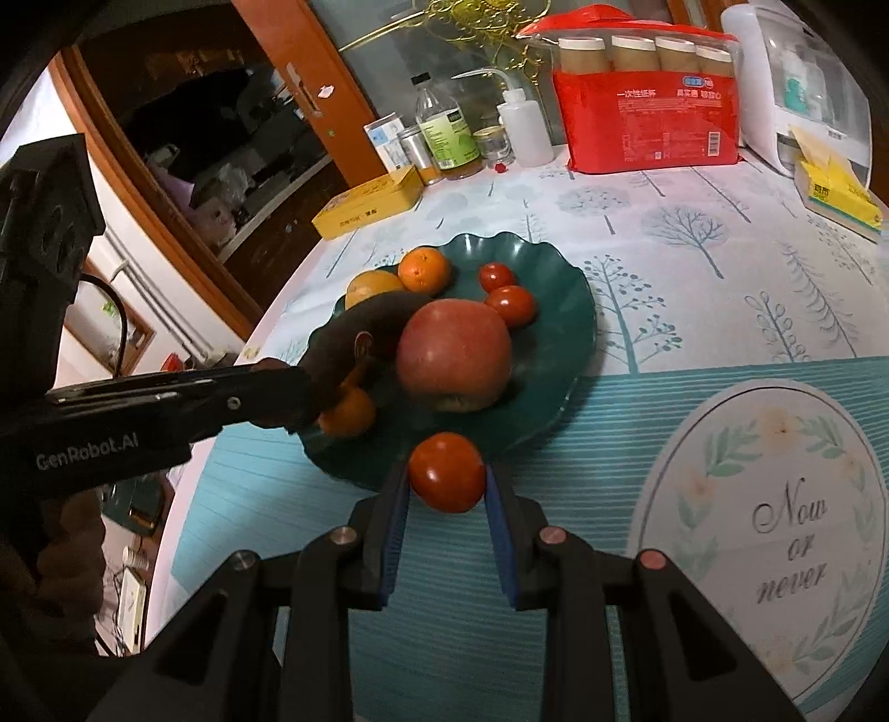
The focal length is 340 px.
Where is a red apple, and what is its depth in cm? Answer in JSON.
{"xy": [455, 347], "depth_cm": 17.0}
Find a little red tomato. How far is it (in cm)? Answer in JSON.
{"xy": [514, 301], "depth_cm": 22.2}
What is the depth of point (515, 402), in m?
0.198
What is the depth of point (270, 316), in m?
0.443
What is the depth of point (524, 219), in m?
0.338
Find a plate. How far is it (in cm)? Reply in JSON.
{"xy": [554, 349], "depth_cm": 20.7}
